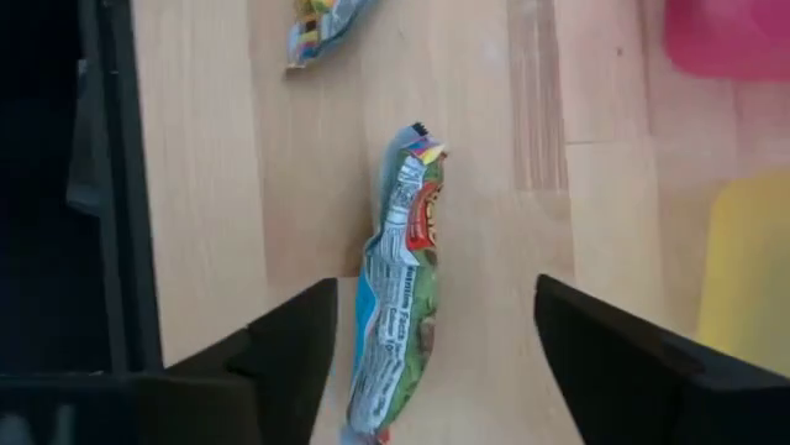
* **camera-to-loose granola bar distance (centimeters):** 14.2
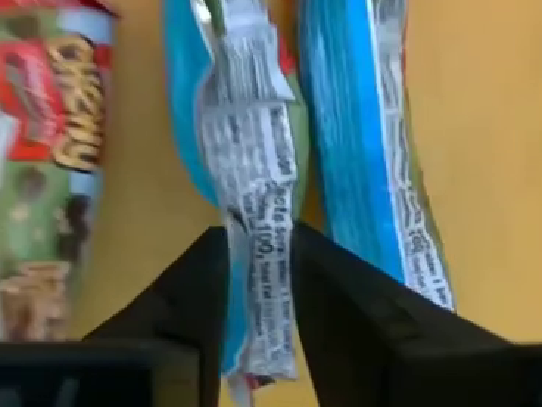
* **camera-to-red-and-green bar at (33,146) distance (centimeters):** 10.9
